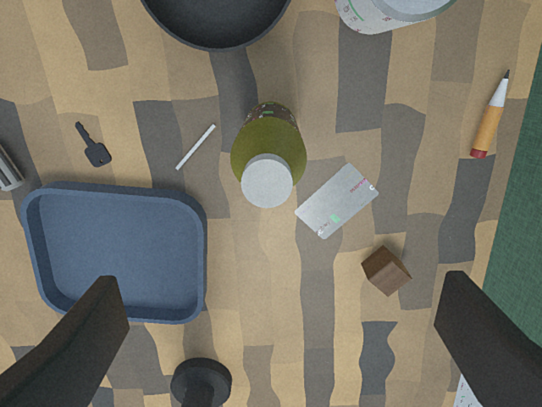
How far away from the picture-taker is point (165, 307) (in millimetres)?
443

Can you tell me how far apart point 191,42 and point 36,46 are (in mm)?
164

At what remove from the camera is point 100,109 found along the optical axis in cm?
34.5

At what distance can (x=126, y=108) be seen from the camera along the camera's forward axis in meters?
0.344

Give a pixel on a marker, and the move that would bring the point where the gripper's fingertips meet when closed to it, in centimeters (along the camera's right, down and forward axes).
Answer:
(489, 120), offset (21.8, -11.4, 23.0)

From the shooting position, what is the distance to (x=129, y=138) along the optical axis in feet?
1.169

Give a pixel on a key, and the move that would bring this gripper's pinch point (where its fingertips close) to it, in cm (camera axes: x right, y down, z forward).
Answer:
(94, 148), offset (-19.5, -9.0, 25.7)

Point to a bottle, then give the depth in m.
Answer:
(268, 168), 0.187 m

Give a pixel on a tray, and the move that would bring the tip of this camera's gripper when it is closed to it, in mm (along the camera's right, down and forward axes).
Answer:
[118, 247], offset (-191, 24, 306)

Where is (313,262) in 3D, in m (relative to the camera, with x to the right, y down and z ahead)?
(0.054, 0.075, 0.416)

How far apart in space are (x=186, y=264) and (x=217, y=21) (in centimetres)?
27.5

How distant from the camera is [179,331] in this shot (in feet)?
1.522

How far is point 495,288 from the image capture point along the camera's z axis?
0.784 m

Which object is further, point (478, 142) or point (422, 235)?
point (422, 235)

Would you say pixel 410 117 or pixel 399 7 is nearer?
pixel 399 7

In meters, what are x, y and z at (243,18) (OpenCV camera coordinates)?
(-0.025, -0.170, 0.302)

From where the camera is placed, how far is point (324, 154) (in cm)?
36.1

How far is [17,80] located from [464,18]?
0.443 metres

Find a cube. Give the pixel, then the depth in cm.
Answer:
(385,270), 37.6 cm

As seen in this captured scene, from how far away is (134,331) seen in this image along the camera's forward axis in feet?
1.525

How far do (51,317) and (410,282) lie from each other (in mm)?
491

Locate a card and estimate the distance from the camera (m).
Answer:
(336,201), 0.382 m
